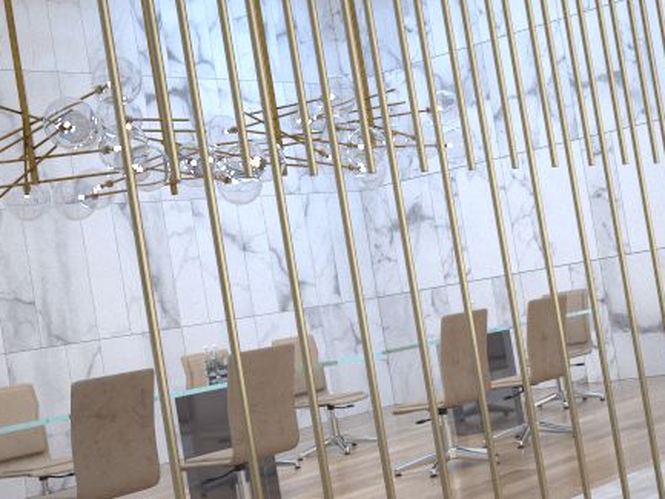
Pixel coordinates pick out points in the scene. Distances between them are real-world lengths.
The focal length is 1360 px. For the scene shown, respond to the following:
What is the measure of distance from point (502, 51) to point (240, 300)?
3.80 metres

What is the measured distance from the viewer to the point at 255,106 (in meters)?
14.7

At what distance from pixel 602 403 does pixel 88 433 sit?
20.0 feet

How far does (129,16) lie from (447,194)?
1007 centimetres

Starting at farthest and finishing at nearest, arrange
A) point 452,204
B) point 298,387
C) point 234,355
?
point 298,387 → point 452,204 → point 234,355

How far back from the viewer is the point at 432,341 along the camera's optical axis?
9017 mm

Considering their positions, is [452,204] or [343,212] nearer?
[343,212]

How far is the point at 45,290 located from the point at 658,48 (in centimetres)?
623

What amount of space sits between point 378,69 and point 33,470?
227 inches

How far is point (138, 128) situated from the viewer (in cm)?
788

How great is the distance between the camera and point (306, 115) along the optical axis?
3.63 m

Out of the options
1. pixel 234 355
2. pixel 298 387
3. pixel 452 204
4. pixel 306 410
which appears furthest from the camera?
pixel 306 410

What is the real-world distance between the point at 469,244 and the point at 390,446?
428 centimetres

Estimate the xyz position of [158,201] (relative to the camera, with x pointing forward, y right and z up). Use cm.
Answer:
(1352, -168, 46)

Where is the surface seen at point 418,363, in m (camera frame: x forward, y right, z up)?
(15.39, 0.98, -1.29)

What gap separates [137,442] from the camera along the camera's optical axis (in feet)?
22.0

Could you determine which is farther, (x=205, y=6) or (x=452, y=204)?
(x=205, y=6)

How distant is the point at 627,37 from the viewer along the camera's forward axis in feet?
43.8

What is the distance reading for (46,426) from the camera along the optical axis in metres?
12.2

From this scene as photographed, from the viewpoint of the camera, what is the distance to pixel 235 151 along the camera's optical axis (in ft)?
29.7

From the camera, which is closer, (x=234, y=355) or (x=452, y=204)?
(x=234, y=355)

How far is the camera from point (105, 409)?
21.5 feet

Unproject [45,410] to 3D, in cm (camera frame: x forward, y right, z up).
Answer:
(799, -163, -92)
